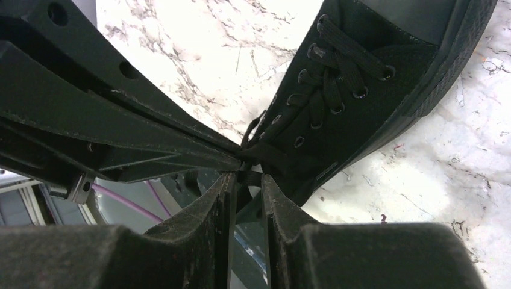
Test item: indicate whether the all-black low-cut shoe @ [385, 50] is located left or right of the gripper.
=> right
